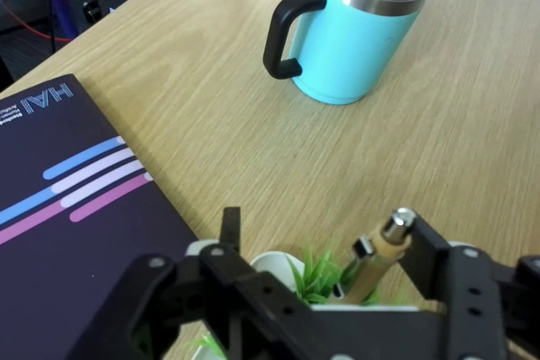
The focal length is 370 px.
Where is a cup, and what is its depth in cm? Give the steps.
Location: (352, 29)
Opposite edges: (264, 51), (394, 51)
Size in pixels = 394 - 264 = 130 px
Real size ~ 10.8 cm
Distance = focal length * real size / size in pixels = 370 * 10.8 / 130 = 30.7 cm
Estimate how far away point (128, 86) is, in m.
0.333
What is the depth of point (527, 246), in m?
0.308
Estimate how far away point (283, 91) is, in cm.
35.6
